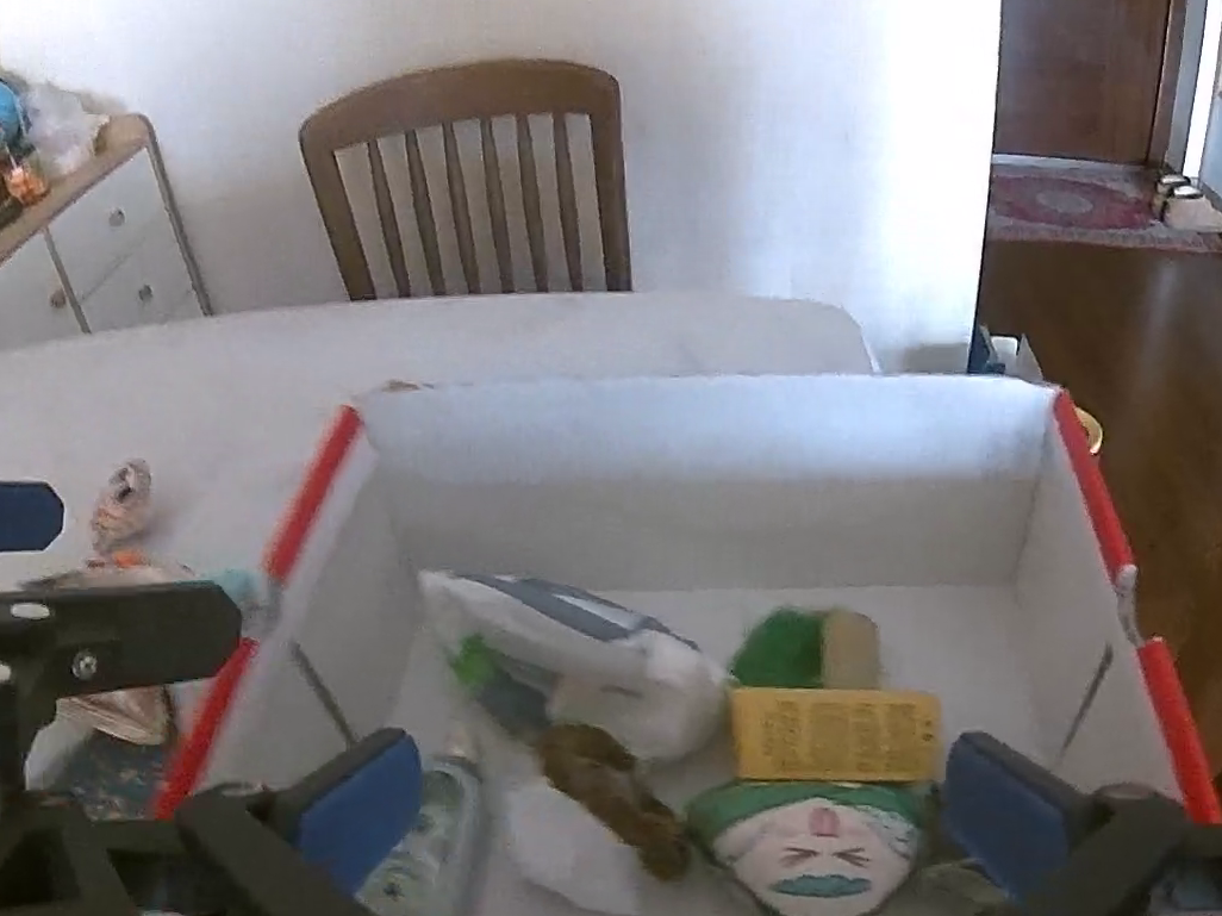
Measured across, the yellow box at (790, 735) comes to 3 cm.
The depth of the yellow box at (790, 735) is 28 cm.
